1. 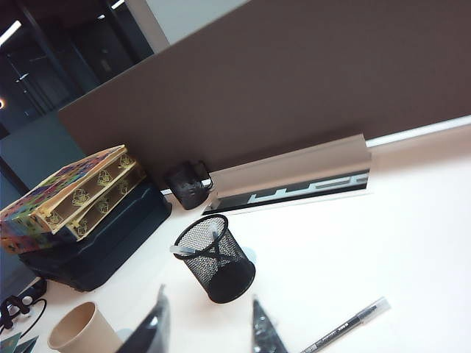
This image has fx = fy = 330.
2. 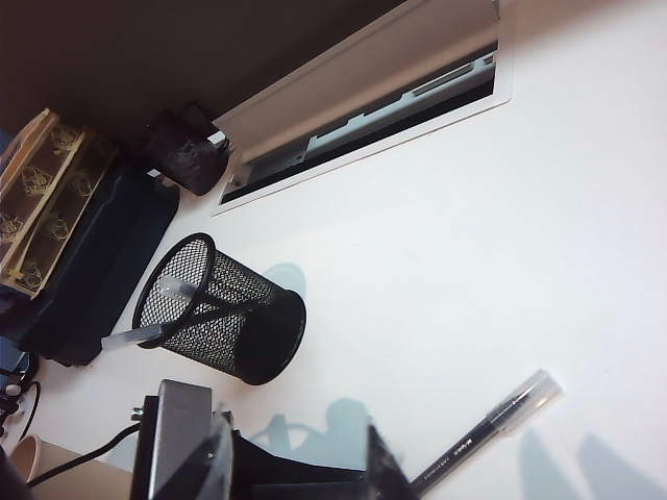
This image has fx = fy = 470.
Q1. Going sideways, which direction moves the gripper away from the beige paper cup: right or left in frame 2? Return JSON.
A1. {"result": "right"}

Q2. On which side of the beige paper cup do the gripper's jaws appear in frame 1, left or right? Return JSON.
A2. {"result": "right"}

